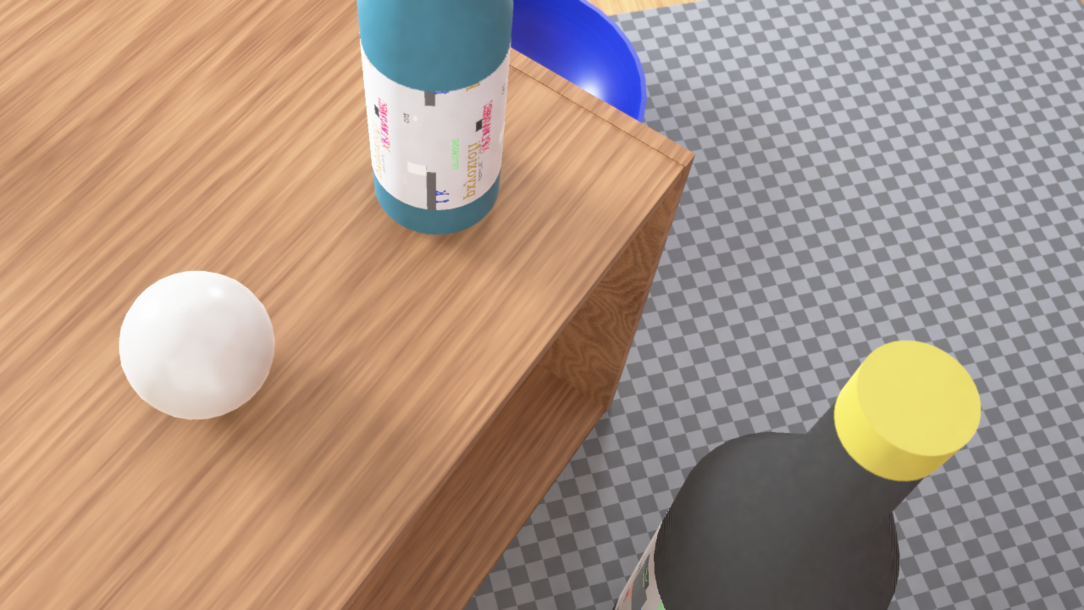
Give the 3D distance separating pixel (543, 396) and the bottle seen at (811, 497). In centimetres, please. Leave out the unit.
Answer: 28.7
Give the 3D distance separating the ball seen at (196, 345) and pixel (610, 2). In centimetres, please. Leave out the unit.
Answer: 146.0
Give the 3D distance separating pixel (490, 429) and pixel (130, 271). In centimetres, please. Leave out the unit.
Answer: 24.9
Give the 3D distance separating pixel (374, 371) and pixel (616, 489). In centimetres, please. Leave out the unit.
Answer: 24.9
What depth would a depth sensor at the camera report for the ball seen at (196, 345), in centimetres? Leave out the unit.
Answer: 29.5
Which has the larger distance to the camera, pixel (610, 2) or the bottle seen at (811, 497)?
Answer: pixel (610, 2)
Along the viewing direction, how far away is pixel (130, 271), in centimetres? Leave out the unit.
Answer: 35.0
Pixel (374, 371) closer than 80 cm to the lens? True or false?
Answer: true
